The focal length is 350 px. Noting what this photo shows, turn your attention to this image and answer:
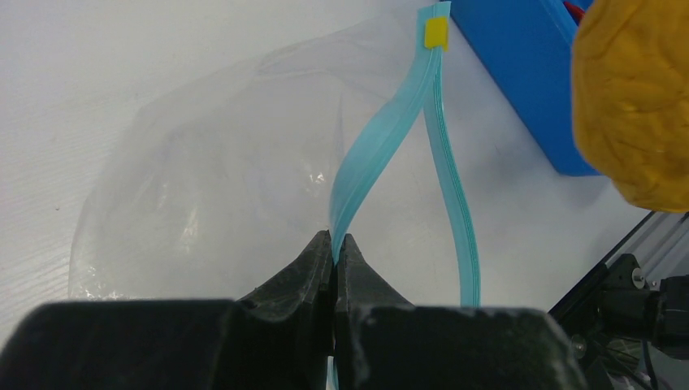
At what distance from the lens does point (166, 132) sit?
303 mm

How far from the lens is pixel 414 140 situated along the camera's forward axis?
0.401 metres

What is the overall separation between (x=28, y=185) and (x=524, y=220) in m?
0.501

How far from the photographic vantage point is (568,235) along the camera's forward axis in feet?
1.558

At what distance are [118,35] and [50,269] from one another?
199mm

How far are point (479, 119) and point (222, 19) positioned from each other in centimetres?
31.6

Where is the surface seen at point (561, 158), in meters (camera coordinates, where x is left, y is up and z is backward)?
(-0.280, 0.054, -0.463)

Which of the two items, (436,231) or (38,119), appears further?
(436,231)

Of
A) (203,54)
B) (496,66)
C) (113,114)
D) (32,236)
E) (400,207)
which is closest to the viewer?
(32,236)

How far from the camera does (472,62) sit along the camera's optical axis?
1.499 feet

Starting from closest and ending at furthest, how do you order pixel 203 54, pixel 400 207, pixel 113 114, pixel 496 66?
pixel 113 114 < pixel 203 54 < pixel 400 207 < pixel 496 66

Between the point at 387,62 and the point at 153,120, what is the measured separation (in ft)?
0.828

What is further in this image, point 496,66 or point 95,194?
point 496,66

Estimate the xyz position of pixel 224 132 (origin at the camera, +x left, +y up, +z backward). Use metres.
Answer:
(0.114, 0.061, -0.322)

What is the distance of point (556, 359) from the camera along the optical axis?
3.1cm

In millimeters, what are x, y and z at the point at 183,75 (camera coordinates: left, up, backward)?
(150, 112, -316)

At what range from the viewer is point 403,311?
34mm

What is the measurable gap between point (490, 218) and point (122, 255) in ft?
1.254

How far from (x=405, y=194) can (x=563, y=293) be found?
26.1 centimetres

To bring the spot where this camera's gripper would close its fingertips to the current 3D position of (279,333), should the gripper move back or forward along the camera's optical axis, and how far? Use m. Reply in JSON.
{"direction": "back", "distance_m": 0.105}

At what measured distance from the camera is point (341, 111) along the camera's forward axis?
1.217 ft

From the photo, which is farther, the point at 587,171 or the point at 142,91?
the point at 587,171

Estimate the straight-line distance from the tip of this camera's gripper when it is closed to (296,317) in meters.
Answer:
0.088

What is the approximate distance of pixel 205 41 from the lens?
328 mm

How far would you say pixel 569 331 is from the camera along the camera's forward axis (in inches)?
17.29

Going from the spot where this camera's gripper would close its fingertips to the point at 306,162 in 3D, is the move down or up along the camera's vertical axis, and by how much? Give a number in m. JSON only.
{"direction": "up", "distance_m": 0.053}

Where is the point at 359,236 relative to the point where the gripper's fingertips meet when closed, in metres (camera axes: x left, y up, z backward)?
(-0.015, -0.021, -0.208)
